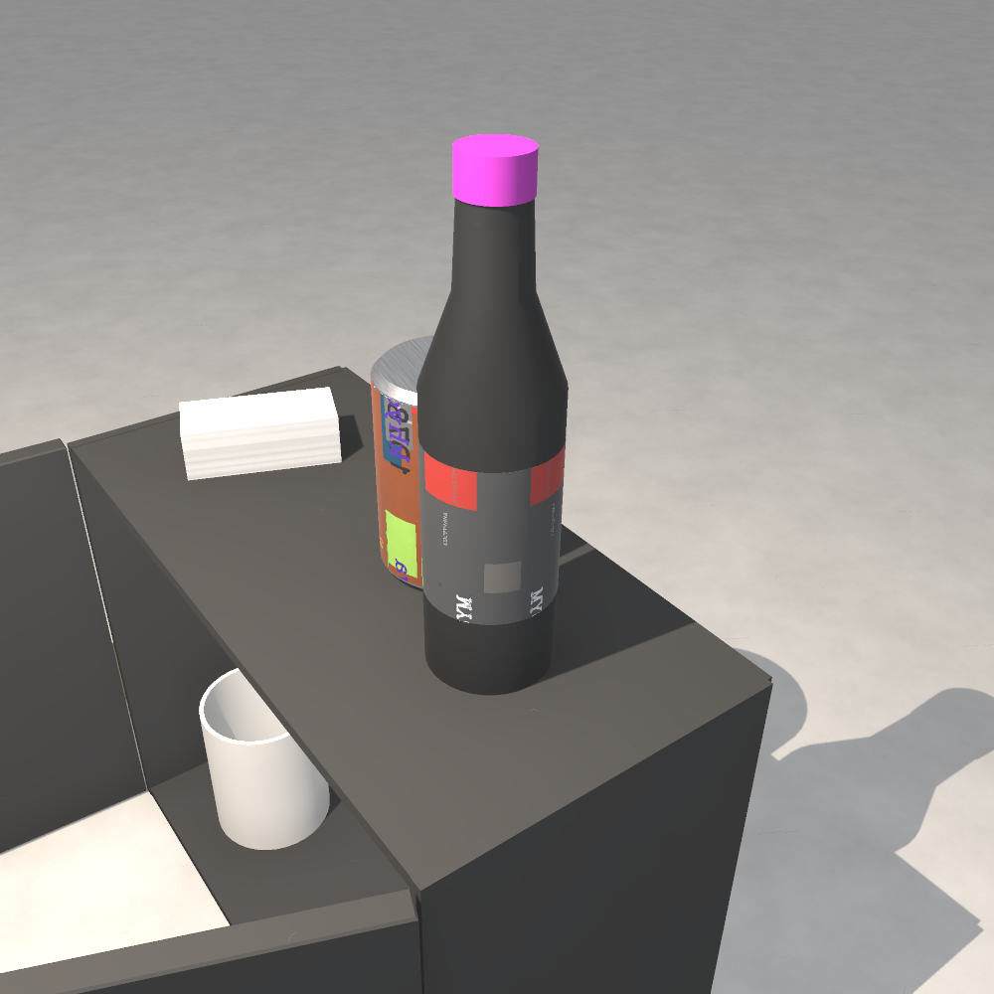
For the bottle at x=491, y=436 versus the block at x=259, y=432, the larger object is the bottle.
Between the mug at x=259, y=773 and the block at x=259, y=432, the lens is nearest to the block.
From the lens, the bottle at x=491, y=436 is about 40.7cm away.
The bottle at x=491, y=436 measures 5.8cm across.
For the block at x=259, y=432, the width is 4.8cm.
